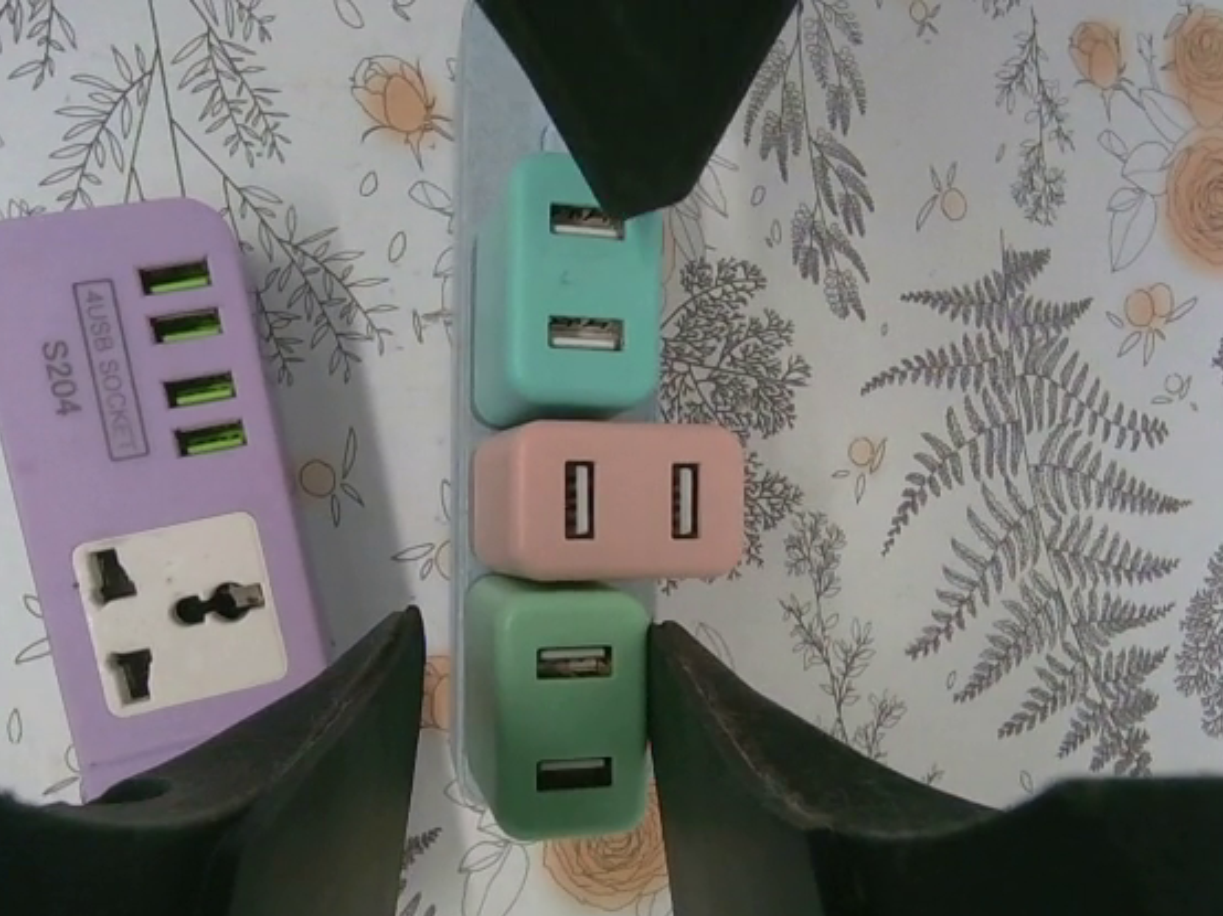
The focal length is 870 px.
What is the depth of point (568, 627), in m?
0.138
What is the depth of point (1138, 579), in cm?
25.1
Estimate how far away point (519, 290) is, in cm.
13.6
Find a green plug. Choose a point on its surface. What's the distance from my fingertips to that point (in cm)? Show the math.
Where the fingertips would meet: pixel (532, 638), depth ~ 14.9 cm
Green plug: pixel (557, 707), depth ~ 13.8 cm
Forward = object depth - fingertip depth = 13.8 - 14.9 = -1.1 cm
Right of the fingertips ~ 0.4 cm
Down from the fingertips ~ 1.0 cm
Straight-line distance = sqrt(forward**2 + right**2 + down**2) = sqrt((-1.1)**2 + 0.4**2 + 1.0**2) = 1.5 cm
